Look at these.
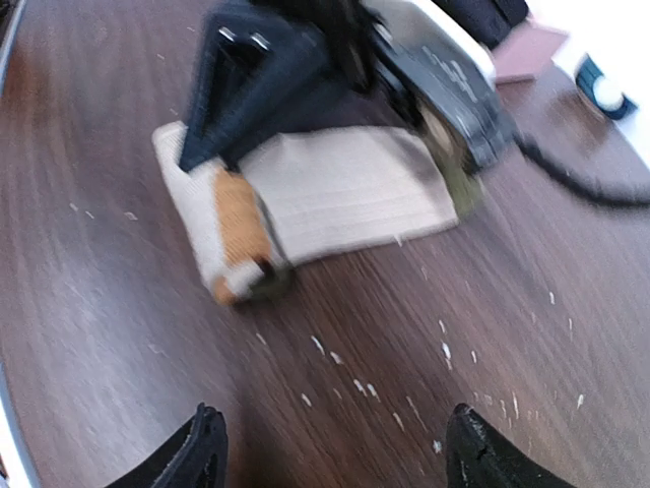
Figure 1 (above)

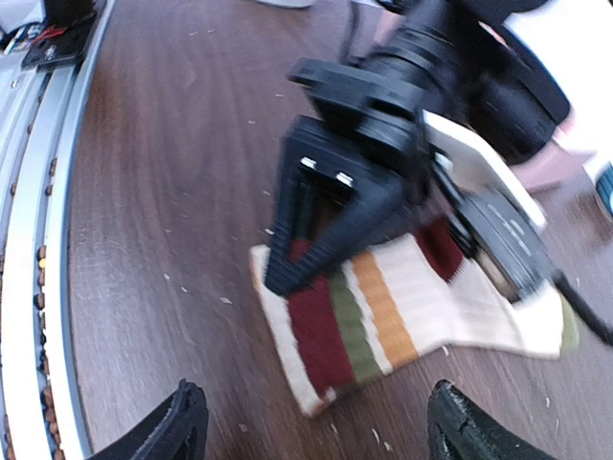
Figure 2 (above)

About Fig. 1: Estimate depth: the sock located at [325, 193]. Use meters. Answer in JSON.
{"estimate_m": 0.175}

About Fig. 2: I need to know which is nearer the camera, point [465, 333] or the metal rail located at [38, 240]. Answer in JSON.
{"estimate": "metal rail located at [38, 240]"}

